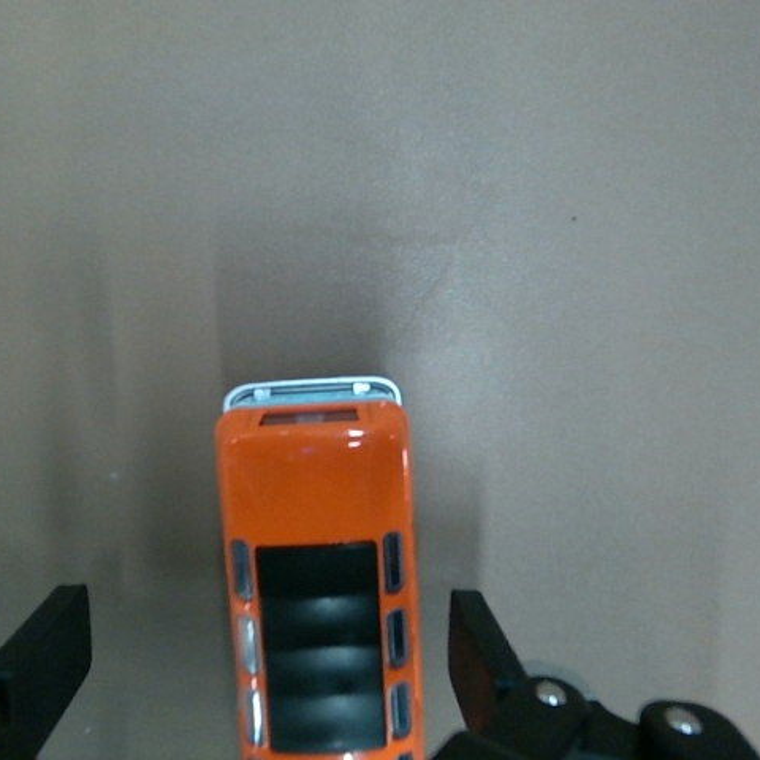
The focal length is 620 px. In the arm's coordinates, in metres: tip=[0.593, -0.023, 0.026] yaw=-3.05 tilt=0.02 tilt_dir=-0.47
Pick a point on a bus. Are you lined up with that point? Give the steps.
Bus: at (315, 570)
Going straight down, the gripper lands at: (275, 605)
Error right in the picture ~ 0.012 m
Error up in the picture ~ 0.017 m
Picture right, in the arm's axes = (cos(yaw), sin(yaw)) = (cos(-3.05), sin(-3.05)) = (-0.996, -0.091)
Picture up, in the arm's axes = (-sin(yaw), cos(yaw)) = (0.091, -0.996)
Move = error right * picture right + error up * picture up = 0.012 * (-0.996, -0.091) + 0.017 * (0.091, -0.996) = (-0.010, -0.018) m
Goal = tip + move = (0.593, -0.023) + (-0.010, -0.018) = (0.583, -0.041) m
Distance to move = sqrt((-0.010)**2 + (-0.018)**2) = 0.021 m
Lined up (within 0.02 m)? 0.021 >= 0.02, so no
